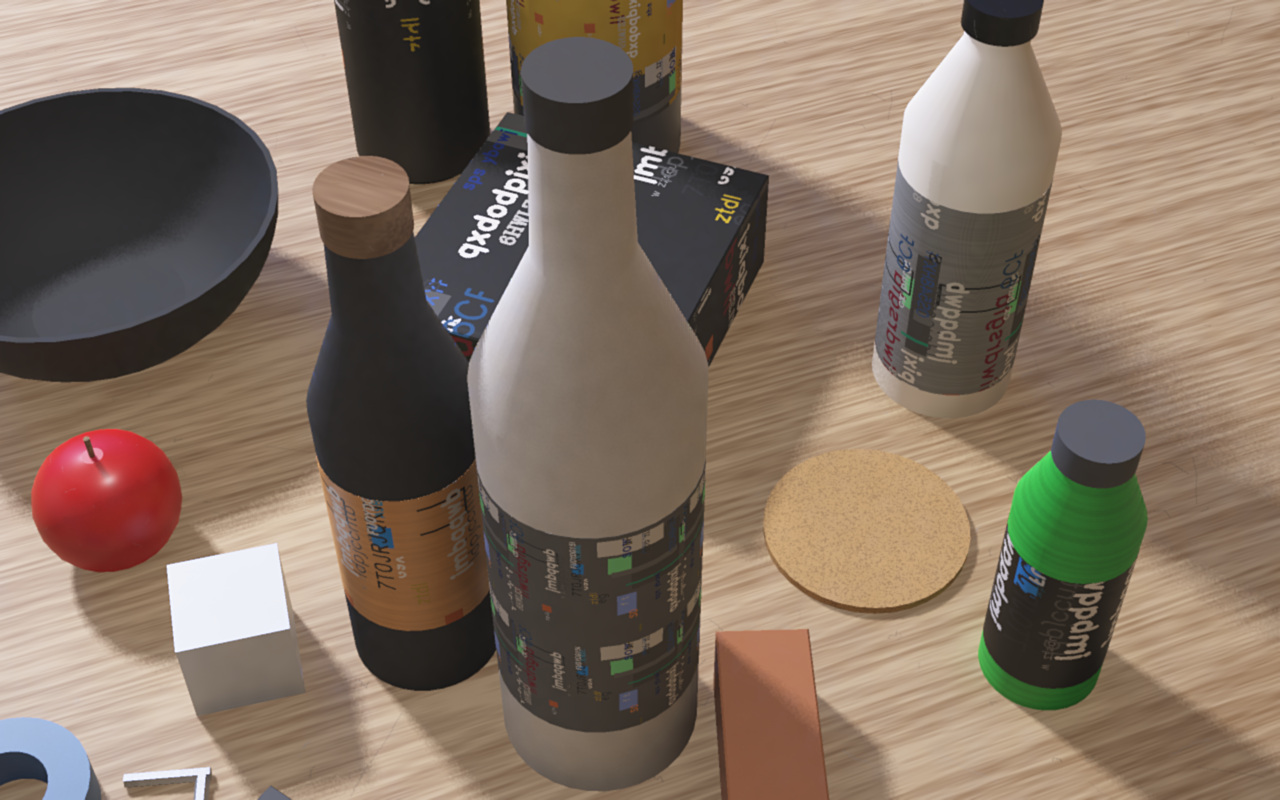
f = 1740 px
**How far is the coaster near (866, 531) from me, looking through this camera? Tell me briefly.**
The coaster near (866, 531) sits about 739 mm away.

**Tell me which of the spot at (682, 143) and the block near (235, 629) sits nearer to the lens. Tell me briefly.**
It's the block near (235, 629).

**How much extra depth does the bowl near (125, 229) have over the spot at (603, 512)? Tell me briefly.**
Looks like 332 mm.

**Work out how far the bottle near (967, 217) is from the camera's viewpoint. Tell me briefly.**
It's about 705 mm away.

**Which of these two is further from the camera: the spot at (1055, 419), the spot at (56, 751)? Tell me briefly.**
The spot at (1055, 419) is farther.

